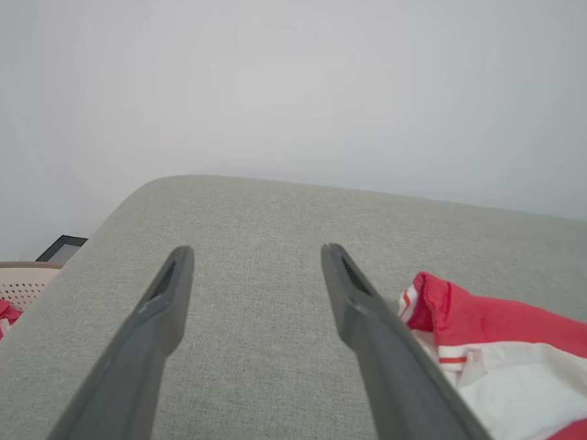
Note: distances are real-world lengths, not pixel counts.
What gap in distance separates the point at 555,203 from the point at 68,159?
3.612 ft

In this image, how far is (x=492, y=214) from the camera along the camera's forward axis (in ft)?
1.546

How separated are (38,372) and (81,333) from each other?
4.1cm

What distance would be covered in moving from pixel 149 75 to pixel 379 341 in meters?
0.666

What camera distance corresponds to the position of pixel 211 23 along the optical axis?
521mm

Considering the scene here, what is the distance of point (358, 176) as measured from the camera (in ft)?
2.278

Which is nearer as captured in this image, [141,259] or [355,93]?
[141,259]

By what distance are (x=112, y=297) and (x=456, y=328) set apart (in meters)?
0.294

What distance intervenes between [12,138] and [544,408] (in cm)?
99.2

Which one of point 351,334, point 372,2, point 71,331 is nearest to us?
point 351,334

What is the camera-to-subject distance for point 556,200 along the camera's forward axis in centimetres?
70.7

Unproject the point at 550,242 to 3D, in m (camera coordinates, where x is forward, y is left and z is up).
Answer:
(0.421, -0.315, -0.027)

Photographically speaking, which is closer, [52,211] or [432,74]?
[432,74]

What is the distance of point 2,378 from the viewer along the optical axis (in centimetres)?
22.6

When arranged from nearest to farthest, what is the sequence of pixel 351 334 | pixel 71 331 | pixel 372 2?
1. pixel 351 334
2. pixel 71 331
3. pixel 372 2

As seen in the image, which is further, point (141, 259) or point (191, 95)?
point (191, 95)

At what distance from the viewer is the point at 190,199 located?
455 mm

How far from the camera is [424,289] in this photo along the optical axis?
24.4 cm

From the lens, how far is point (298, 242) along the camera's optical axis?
383 mm

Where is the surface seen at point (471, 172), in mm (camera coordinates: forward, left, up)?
(677, -356, 97)

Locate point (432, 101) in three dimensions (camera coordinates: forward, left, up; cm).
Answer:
(59.7, -25.1, 21.5)

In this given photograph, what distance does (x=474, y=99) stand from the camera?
59.2 centimetres

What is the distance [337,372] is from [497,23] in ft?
1.885
